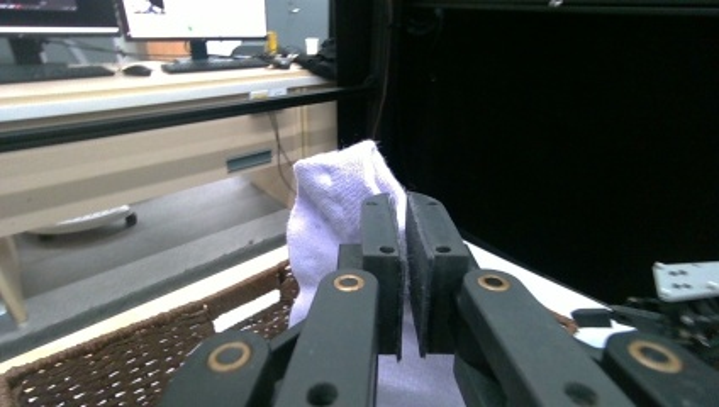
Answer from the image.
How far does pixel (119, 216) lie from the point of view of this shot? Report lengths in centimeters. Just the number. 178.6
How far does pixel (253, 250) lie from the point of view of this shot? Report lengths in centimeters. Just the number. 171.1
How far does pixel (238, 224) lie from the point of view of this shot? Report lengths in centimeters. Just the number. 189.4
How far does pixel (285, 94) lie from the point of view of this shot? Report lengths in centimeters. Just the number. 148.4
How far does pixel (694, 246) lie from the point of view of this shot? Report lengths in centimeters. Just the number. 102.0
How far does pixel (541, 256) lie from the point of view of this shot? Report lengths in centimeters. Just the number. 138.8
